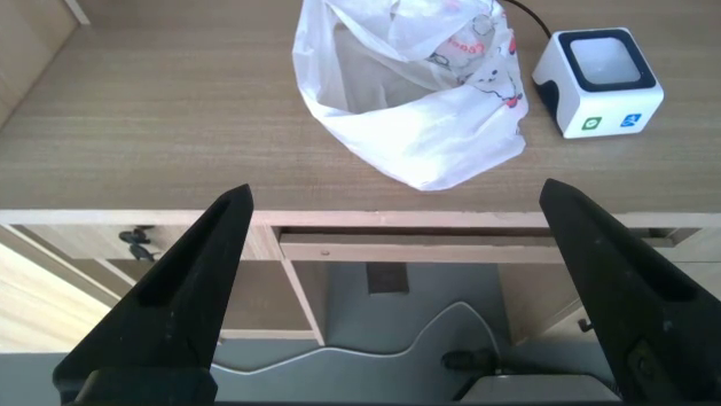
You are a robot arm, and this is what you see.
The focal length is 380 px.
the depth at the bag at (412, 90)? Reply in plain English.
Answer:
The depth is 475 millimetres.
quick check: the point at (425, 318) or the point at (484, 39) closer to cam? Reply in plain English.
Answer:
The point at (484, 39), by the look of it.
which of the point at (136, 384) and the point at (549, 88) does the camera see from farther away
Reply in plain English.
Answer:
the point at (549, 88)
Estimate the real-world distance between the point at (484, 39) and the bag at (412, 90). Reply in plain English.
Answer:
Roughly 123 millimetres in a straight line.
